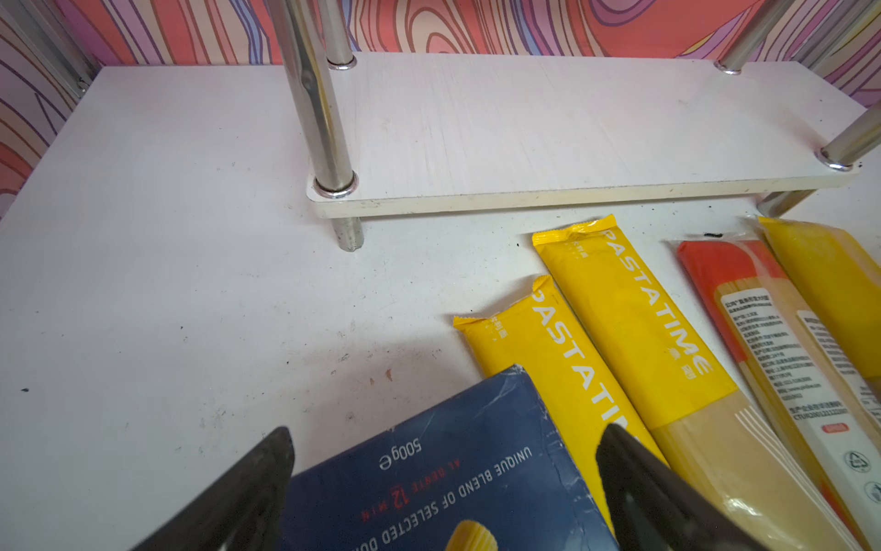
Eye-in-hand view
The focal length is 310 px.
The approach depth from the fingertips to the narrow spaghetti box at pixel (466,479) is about 1.9 cm.
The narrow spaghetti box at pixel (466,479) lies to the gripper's right.
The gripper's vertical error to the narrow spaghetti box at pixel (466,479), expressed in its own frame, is 4.7 cm down.
